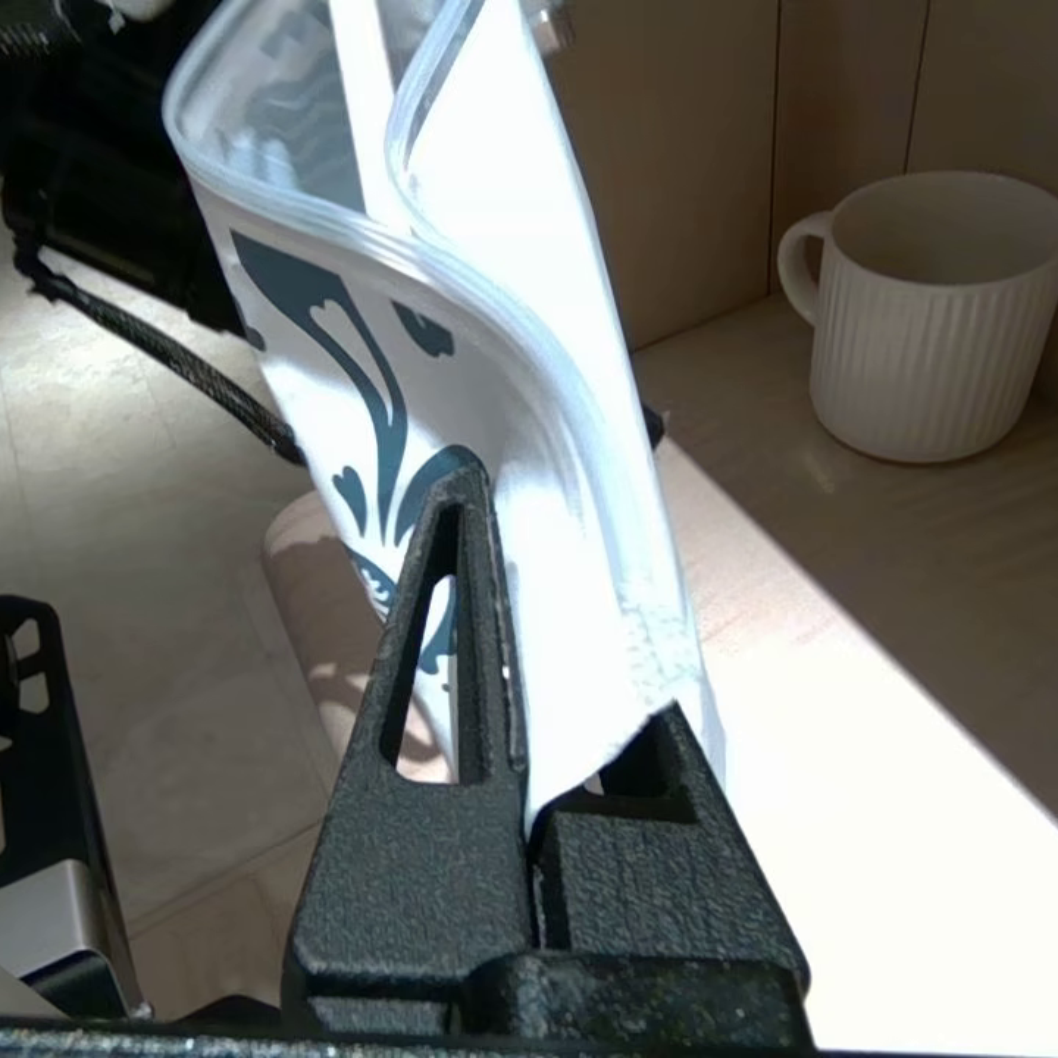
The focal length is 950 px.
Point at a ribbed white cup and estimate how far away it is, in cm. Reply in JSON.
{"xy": [930, 306], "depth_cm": 36.5}
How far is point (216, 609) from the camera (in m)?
1.584
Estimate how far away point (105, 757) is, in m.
1.422
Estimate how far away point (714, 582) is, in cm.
40.5
